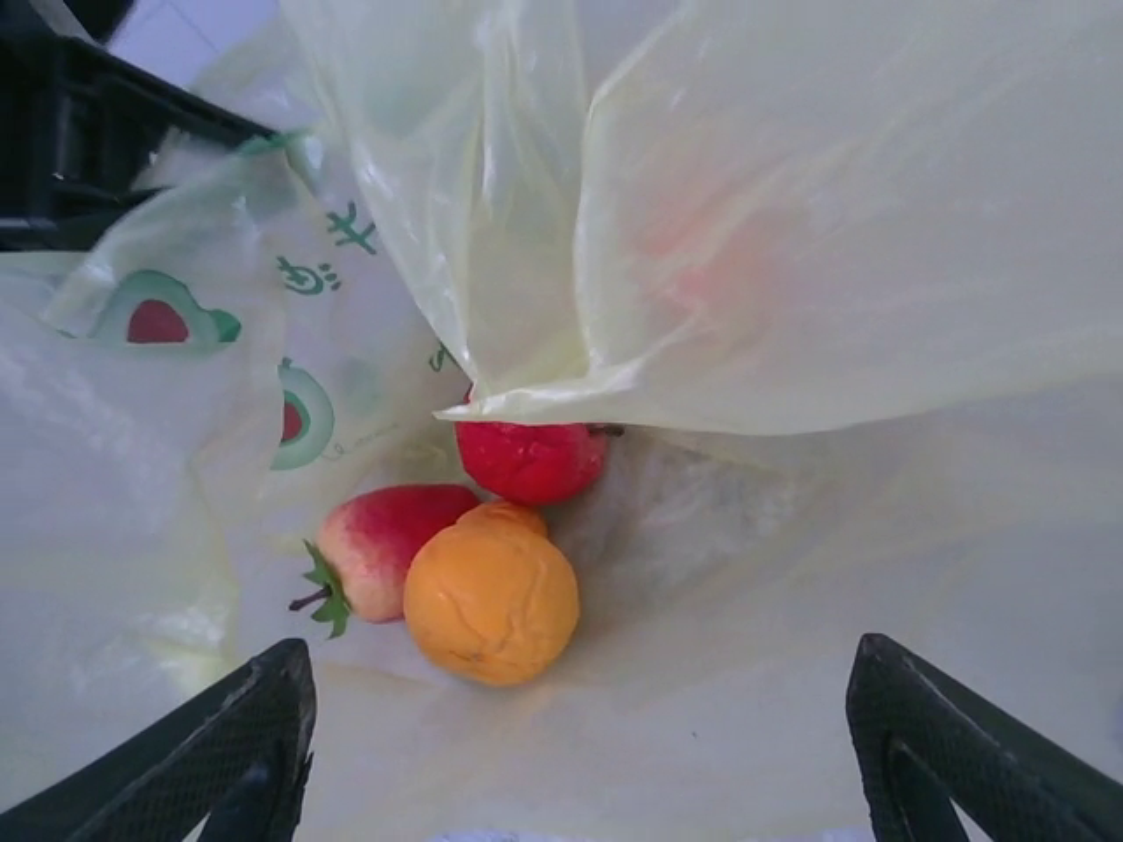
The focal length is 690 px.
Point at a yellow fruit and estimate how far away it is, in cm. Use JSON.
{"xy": [493, 606], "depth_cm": 23.4}
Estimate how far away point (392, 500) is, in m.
0.298
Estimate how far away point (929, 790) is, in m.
0.078
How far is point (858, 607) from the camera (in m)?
0.241
